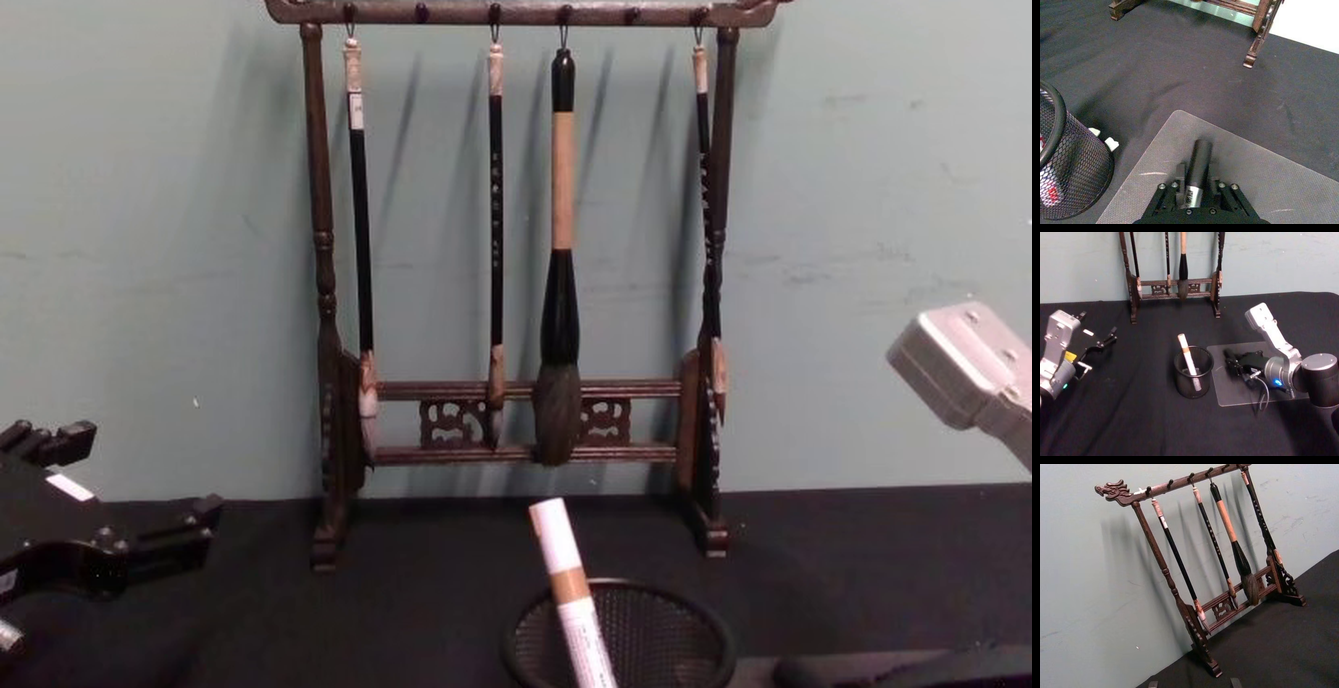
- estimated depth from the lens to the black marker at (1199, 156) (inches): 6.4
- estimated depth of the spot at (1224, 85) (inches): 9.8
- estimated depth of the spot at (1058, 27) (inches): 12.5
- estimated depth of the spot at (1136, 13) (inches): 13.5
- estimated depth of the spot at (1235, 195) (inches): 5.1
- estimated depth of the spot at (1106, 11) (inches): 13.6
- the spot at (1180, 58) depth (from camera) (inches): 10.9
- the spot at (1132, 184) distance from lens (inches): 7.1
